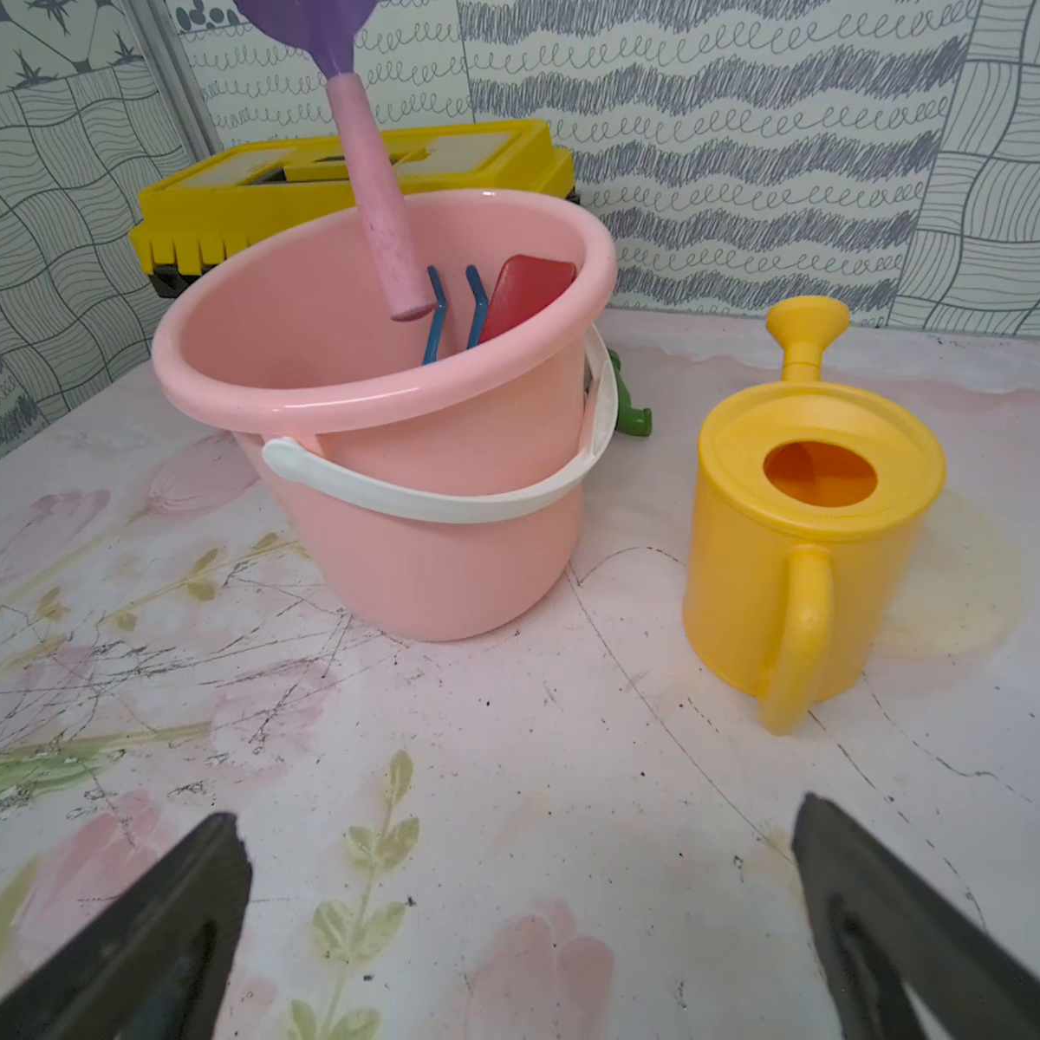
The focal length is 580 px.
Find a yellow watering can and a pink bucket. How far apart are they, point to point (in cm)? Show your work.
Yellow watering can: at (819, 478), depth ≈ 25.5 cm
Pink bucket: at (420, 467), depth ≈ 23.5 cm
Difference across the image ≈ 17.1 cm
Depth difference = 25.5 − 23.5 = 2.0 cm
Distance = √(difference across the image² + depth difference²) = √(17.1² + 2.0²) = 17.2 cm
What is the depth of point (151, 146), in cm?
70.8
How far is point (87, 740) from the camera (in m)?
0.337
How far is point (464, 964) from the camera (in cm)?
23.8
